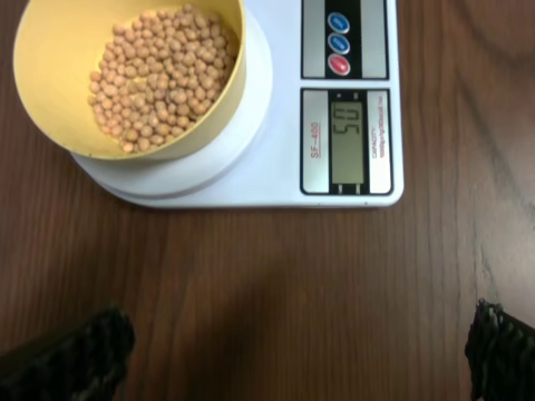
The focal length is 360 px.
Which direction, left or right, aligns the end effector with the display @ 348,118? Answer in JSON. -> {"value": "right"}
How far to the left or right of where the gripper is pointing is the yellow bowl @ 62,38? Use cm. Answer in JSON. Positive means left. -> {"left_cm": 13.0}
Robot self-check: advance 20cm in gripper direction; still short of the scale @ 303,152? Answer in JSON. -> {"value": false}
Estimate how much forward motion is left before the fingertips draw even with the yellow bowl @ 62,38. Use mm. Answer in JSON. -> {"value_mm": 143}
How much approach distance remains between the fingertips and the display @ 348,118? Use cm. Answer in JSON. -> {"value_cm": 14.9}
